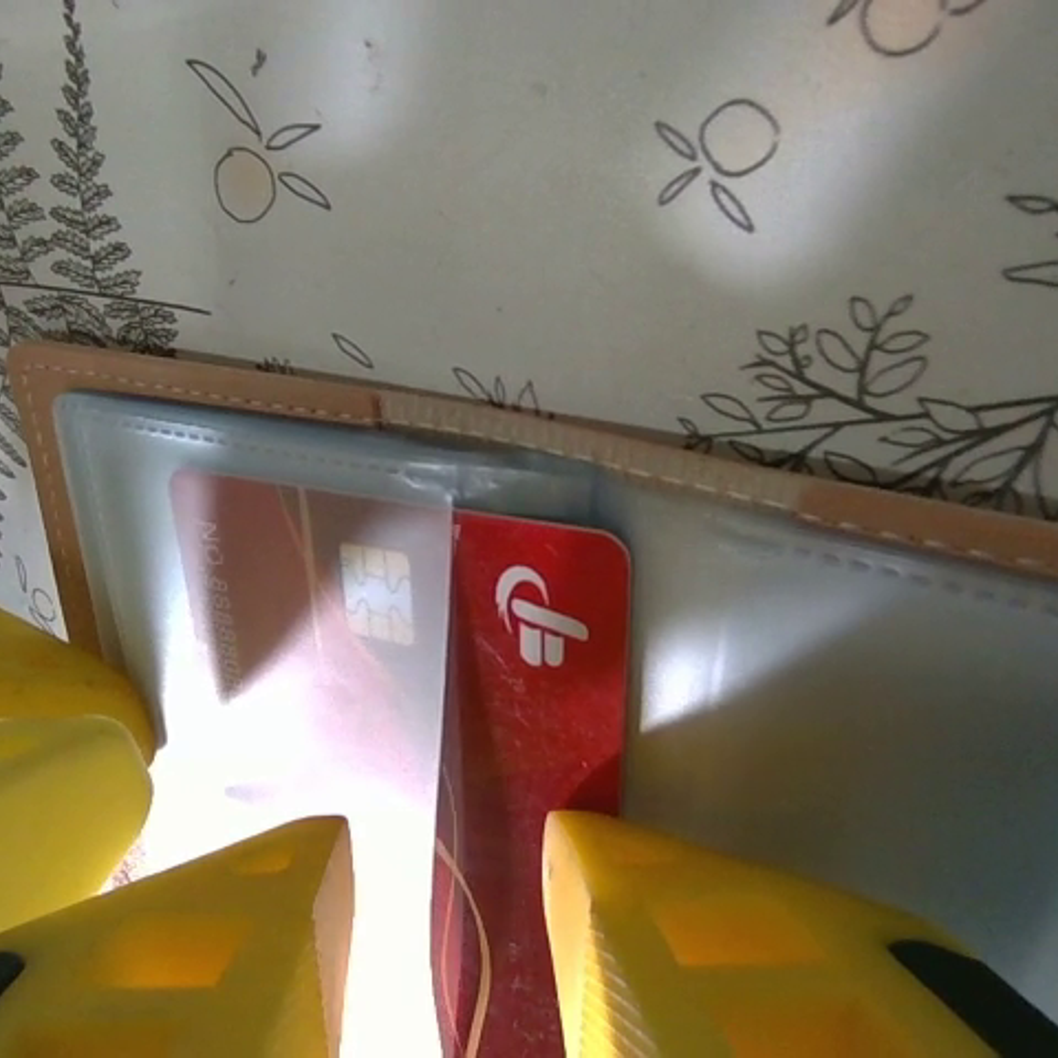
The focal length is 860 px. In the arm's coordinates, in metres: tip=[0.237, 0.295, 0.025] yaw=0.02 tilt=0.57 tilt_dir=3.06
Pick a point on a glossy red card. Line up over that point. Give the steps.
Glossy red card: at (543, 638)
Spot straight below the gripper: (502, 799)
Error right in the picture ≈ 0.004 m
Error up in the picture ≈ 0.024 m
Picture right, in the arm's axes = (cos(yaw), sin(yaw)) = (cos(0.02), sin(0.02)) = (1.000, 0.020)
Picture up, in the arm's axes = (-sin(yaw), cos(yaw)) = (-0.020, 1.000)
Move = error right × picture right + error up × picture up = 0.004 × (1.000, 0.020) + 0.024 × (-0.020, 1.000) = (0.004, 0.024) m
Target = tip + move = (0.237, 0.295) + (0.004, 0.024) = (0.241, 0.319) m
Distance to move = √(0.004² + 0.024²) = 0.024 m
Lined up already (within 0.02 m)? 0.024 ≥ 0.02, so no
